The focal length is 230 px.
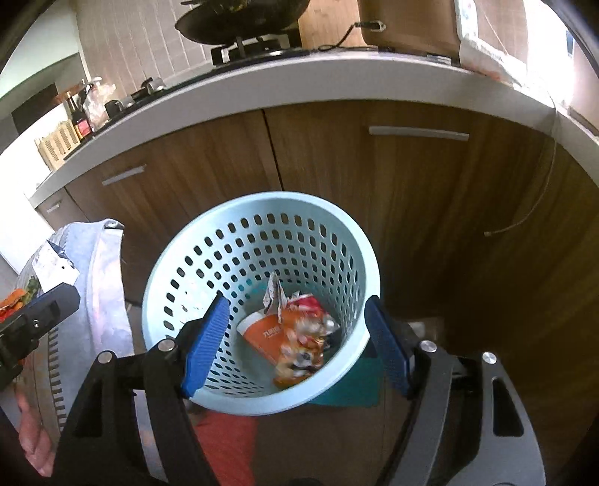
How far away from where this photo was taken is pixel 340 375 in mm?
153

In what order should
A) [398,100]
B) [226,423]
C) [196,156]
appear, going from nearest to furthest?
[398,100]
[196,156]
[226,423]

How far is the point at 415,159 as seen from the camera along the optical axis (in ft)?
0.904

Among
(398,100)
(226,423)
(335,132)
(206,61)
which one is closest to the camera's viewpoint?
(398,100)

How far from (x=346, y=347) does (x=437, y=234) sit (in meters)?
0.326

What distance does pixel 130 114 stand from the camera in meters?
0.270

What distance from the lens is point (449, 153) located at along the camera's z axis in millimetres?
254

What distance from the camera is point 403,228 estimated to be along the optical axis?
382 millimetres

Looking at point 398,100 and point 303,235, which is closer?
point 398,100

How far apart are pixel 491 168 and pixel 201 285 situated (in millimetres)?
490

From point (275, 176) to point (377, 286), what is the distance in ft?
0.718

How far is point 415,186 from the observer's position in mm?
311

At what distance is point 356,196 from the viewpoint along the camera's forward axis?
344mm

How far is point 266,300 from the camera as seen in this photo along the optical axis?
394 millimetres

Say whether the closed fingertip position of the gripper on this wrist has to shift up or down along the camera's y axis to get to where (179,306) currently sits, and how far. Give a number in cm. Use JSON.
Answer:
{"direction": "down", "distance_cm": 5.0}

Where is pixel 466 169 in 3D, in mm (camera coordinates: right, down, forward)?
(251, -111, 267)

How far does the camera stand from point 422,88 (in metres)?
0.186

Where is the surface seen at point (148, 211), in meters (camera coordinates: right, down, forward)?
(-0.318, -0.068, 0.408)

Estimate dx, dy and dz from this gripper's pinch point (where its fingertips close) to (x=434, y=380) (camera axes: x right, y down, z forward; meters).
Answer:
(0.040, 0.006, -0.077)

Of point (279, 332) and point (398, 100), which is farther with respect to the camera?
point (279, 332)

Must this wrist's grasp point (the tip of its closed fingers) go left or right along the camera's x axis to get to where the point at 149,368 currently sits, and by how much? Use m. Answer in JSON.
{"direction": "left", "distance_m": 0.051}

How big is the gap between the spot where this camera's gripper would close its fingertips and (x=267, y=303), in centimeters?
28.4

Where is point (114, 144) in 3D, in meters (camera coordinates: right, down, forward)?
(-0.310, -0.166, 0.267)

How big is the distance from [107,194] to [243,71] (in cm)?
41.3

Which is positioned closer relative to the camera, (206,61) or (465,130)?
(465,130)

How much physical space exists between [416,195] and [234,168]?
28.3 cm

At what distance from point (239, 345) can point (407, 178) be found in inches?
15.90
